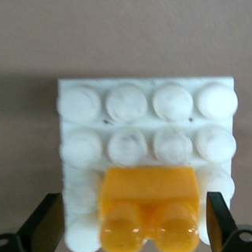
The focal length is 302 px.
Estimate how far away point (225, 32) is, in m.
0.224
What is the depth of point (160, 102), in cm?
20.6
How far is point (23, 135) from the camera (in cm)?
22.3
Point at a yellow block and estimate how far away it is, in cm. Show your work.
Pixel: (148, 205)
Edge pixels: (99, 212), (198, 212)
Size in pixels = 198 - 99 = 99 px
Real size ≈ 5.9 cm
Depth = focal length * real size / size in pixels = 302 * 5.9 / 99 = 18.0 cm
